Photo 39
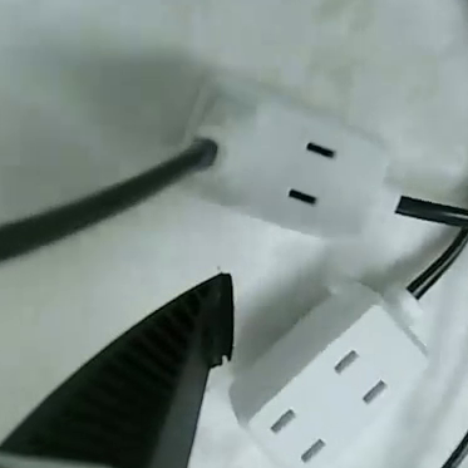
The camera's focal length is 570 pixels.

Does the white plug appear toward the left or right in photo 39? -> right
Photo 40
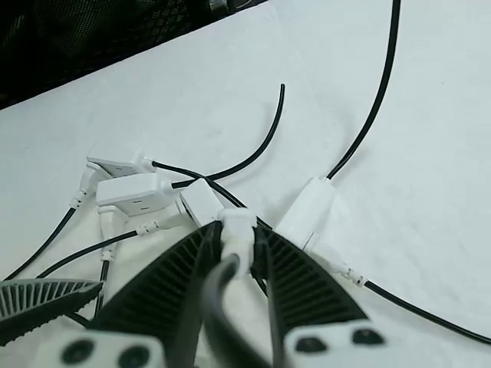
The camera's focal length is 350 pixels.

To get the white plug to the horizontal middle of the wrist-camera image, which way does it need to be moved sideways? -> right
